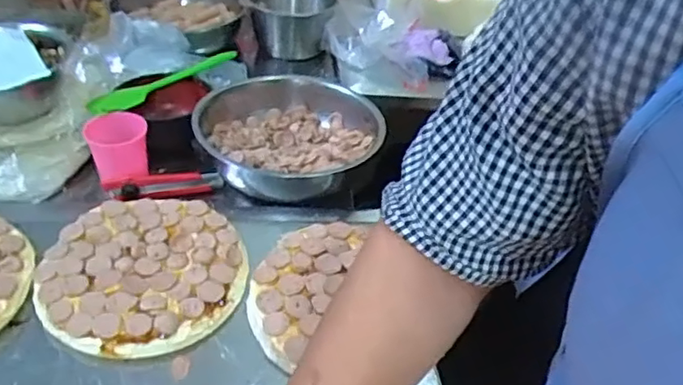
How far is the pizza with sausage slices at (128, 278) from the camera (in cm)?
61.3
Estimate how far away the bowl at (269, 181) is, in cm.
85.9
